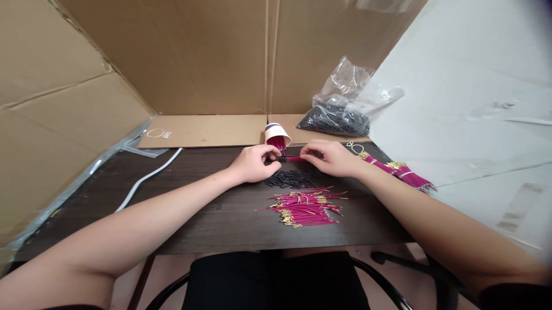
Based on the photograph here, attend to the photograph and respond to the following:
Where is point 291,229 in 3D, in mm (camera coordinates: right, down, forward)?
(39, 181, 255)

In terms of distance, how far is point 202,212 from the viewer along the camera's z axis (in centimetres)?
27.4

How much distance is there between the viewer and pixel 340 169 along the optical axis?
0.909 ft

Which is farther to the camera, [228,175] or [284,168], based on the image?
[284,168]

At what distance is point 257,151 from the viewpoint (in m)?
0.291

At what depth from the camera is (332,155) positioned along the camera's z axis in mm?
280

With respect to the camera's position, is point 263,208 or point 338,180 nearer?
point 263,208

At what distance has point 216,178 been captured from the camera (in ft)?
0.870

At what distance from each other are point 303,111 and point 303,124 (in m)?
0.117

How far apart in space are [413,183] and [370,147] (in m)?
0.178

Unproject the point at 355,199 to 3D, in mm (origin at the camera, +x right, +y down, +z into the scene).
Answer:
(191, 129, 308)

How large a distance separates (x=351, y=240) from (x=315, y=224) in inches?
2.73

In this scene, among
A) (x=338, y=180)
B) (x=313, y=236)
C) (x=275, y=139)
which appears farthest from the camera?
(x=275, y=139)

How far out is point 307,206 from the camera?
0.907 feet

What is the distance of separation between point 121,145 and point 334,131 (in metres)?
0.629

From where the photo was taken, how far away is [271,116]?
0.513 meters

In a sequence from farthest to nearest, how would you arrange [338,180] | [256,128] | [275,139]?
[256,128], [275,139], [338,180]

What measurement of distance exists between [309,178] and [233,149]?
0.231 m

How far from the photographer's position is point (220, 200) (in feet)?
0.951

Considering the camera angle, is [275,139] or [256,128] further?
[256,128]

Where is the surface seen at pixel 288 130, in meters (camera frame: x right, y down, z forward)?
(0.061, -0.115, 0.468)

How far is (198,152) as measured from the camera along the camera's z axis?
1.256 feet

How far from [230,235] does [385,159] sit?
474 mm
